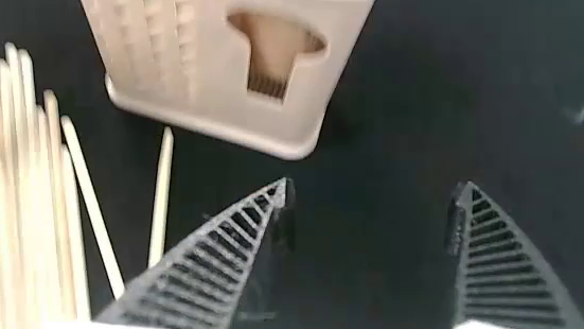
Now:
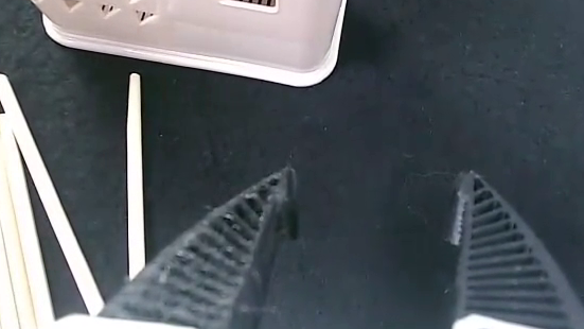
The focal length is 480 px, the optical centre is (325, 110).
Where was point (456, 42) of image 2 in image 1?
[405, 140]
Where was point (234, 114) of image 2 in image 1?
[238, 170]
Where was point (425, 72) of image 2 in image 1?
[381, 158]
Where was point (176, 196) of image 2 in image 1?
[187, 226]
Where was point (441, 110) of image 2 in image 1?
[389, 188]
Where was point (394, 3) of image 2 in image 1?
[365, 105]
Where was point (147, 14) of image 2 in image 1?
[191, 92]
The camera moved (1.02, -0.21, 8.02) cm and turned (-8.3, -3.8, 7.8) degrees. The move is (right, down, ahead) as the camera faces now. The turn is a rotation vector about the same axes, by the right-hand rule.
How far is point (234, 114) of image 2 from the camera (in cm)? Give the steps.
In image 1: (238, 170)
Lens distortion: small
With the camera's turn undone = (238, 170) rotated by (8.3, 3.8, -7.8) degrees = (275, 109)
Disparity in x = 275 - 234 = 41 px
Pixels from centre = 275 - 325 = -50 px
Depth = (focal length × move right - pixels from centre × move ahead) / disparity = (480 × 1.02 - (-50) × 8.02) / 41 = (489.6 - (-401)) / 41 = 890.6 / 41 = 21.7 cm
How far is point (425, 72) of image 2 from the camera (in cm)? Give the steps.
In image 1: (381, 158)
Lens distortion: small
With the camera's turn undone = (381, 158) rotated by (8.3, 3.8, -7.8) degrees = (415, 78)
Disparity in x = 415 - 425 = -10 px
Pixels from centre = 415 - 325 = 90 px
Depth = (focal length × move right - pixels from centre × move ahead) / disparity = (480 × 1.02 - 90 × 8.02) / (-10) = (489.6 - 721.8) / (-10) = -232.2 / (-10) = 23.2 cm
